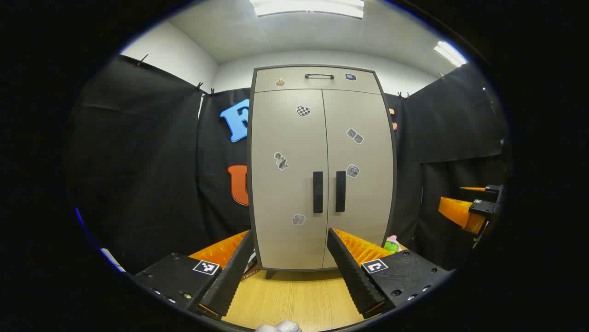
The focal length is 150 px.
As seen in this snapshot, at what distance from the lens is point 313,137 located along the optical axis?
46.5 centimetres

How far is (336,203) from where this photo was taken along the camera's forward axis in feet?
1.499

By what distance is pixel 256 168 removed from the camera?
0.470 metres

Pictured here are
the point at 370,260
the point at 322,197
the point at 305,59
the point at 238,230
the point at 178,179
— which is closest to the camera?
the point at 370,260

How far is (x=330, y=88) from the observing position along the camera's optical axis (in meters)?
0.462

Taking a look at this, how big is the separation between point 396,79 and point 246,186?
2.074 metres

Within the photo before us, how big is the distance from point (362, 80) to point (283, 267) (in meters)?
0.920

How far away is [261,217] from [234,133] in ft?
2.325

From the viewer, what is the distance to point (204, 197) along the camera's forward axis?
88.9 centimetres

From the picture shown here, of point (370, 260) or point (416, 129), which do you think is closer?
point (370, 260)

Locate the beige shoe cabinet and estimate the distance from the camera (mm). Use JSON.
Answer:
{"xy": [322, 174], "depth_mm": 431}

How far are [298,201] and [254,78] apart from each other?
55.7 cm

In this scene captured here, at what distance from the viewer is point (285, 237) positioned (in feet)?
1.524

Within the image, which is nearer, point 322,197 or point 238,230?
point 322,197

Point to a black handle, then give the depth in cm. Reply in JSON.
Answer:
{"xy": [319, 76], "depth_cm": 46.2}

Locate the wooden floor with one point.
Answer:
[294, 300]

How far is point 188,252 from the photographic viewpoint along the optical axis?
64.6 cm

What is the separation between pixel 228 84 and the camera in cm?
125.1

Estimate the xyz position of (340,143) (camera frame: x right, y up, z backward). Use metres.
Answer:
(0.156, 0.093, -0.462)

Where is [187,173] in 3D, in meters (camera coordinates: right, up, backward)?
(-0.683, -0.041, -0.783)
